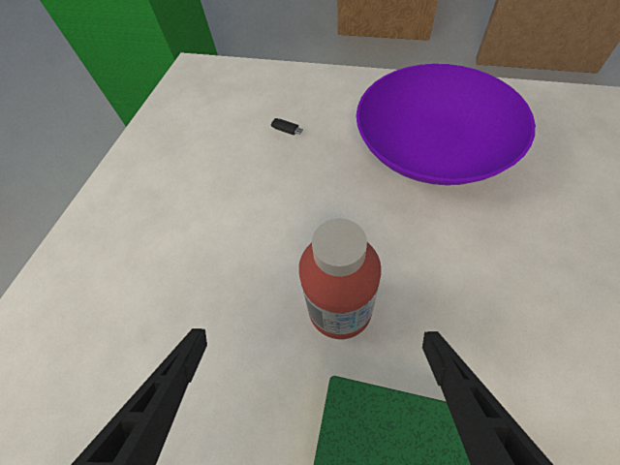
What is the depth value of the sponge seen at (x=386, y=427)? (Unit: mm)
The camera is 203 mm from the sponge seen at (x=386, y=427).
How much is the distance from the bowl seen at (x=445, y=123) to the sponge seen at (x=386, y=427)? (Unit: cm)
That's roughly 30.4 cm.
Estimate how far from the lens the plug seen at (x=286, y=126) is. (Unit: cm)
Depth: 38.3 cm.
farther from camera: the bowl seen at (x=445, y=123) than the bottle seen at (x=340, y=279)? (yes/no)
yes
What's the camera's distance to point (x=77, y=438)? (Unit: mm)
Depth: 244 mm.
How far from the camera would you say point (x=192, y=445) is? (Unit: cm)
Somewhere near 23.7 cm.
